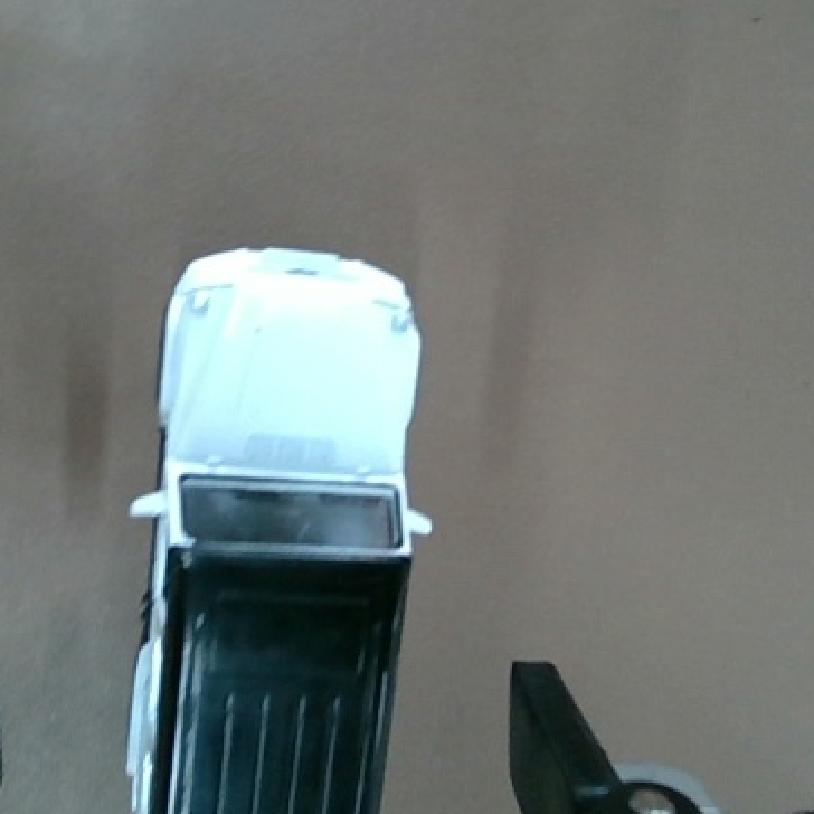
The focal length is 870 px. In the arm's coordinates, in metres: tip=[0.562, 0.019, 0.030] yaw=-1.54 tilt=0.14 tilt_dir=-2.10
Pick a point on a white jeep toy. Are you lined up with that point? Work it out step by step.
White jeep toy: at (287, 573)
Going straight down, the gripper lands at: (258, 684)
Gap right in the picture ≈ 0.005 m
Gap up in the picture ≈ 0.027 m
Picture right, in the arm's axes = (cos(yaw), sin(yaw)) = (cos(-1.54), sin(-1.54)) = (0.031, -1.000)
Picture up, in the arm's axes = (-sin(yaw), cos(yaw)) = (1.000, 0.031)
Move = gap right × picture right + gap up × picture up = 0.005 × (0.031, -1.000) + 0.027 × (1.000, 0.031) = (0.027, -0.004) m
New position = tip + move = (0.562, 0.019) + (0.027, -0.004) = (0.589, 0.015) m
Distance to move = √(0.027² + (-0.004)²) = 0.027 m
Lined up (within 0.02 m)? 0.027 ≥ 0.02, so no
